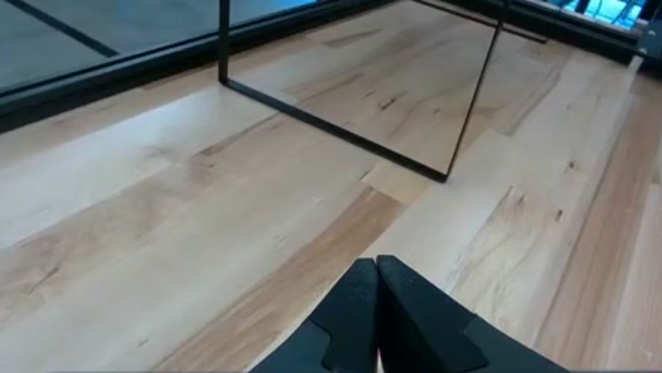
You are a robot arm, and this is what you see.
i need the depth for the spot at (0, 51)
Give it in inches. I'd say 79.8 in.
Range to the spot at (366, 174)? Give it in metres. Depth: 0.339 m.
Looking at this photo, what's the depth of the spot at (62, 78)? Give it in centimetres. Roughly 34.3 cm from the viewpoint.
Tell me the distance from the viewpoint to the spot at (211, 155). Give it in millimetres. About 330 mm from the camera.
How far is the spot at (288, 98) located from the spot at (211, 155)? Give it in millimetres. I get 105 mm.
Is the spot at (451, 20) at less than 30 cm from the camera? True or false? False.
